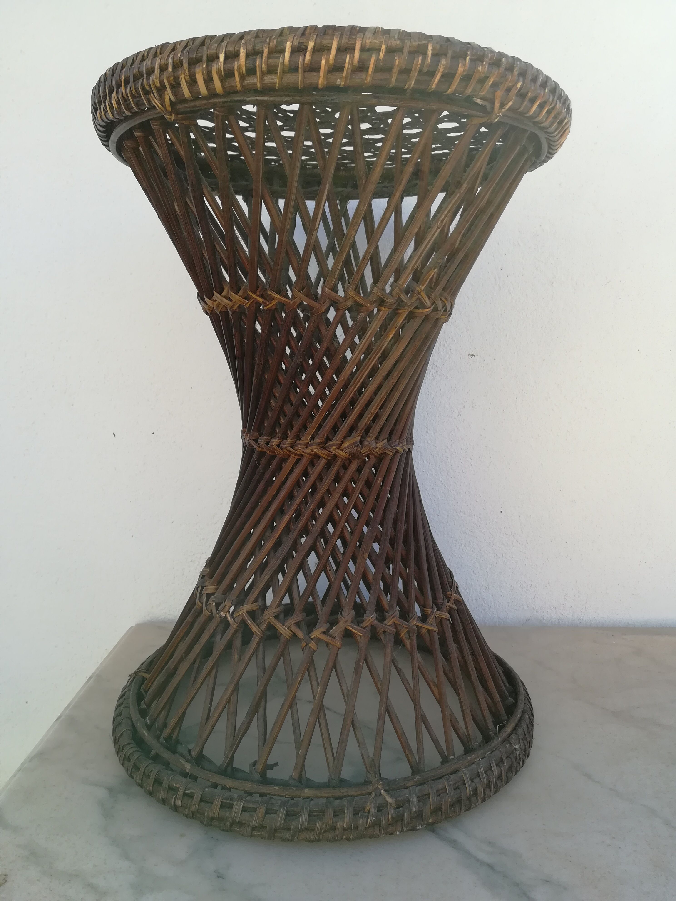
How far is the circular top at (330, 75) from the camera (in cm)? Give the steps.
Opposite edges: (91, 93), (568, 102)
True span ≈ 34.1 cm
Span in pixels = √((568 − 91)² + (102 − 93)²) = 477 px
Focal length ≈ 680 px
Distance = focal length × true span / span in pixels = 680 × 34.1 / 477 = 48.6 cm
